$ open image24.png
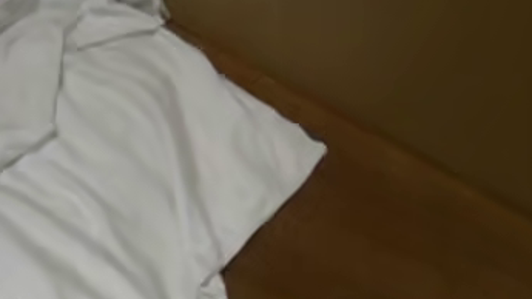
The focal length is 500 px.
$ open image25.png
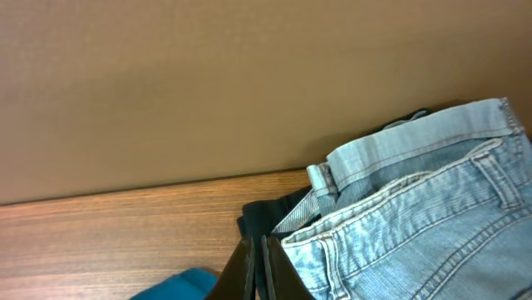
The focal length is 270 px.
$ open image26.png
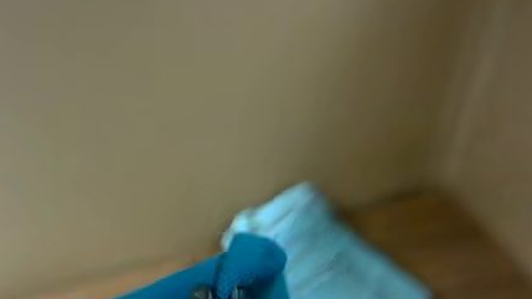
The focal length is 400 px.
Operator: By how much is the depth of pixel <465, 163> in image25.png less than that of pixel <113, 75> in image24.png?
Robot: 25.4 cm.
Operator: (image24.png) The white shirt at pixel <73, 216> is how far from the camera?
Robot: 37.5 cm.
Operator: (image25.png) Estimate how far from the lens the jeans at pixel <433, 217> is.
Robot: 22.0 cm.
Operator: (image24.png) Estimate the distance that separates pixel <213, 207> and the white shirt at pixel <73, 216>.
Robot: 11.8 cm.
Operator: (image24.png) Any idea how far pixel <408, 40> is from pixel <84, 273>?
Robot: 35.0 cm.
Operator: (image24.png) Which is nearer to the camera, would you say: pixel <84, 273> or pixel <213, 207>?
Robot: Pixel <84, 273>.
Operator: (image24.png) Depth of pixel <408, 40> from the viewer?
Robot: 48.0 cm.
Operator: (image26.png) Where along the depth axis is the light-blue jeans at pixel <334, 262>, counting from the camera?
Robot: 64.1 cm.
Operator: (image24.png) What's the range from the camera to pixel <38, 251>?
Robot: 34.2 cm.
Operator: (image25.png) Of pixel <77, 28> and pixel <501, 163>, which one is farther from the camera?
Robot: Pixel <501, 163>.
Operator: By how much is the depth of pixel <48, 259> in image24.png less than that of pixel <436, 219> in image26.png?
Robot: 43.2 cm.
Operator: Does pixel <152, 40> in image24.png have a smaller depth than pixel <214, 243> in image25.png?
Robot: No.
